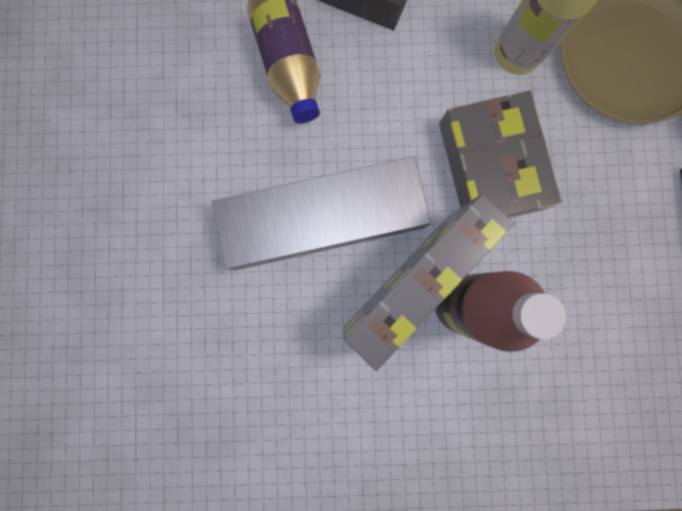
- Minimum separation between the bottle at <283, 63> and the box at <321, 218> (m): 0.07
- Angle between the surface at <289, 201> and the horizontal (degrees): 0
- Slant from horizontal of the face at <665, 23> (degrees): 0
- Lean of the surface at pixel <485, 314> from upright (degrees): 28
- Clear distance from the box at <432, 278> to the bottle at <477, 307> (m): 0.01
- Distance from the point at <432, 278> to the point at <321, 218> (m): 0.14
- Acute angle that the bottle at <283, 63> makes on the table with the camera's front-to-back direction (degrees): 15
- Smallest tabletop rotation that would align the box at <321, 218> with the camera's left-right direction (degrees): 13
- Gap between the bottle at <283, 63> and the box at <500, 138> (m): 0.13
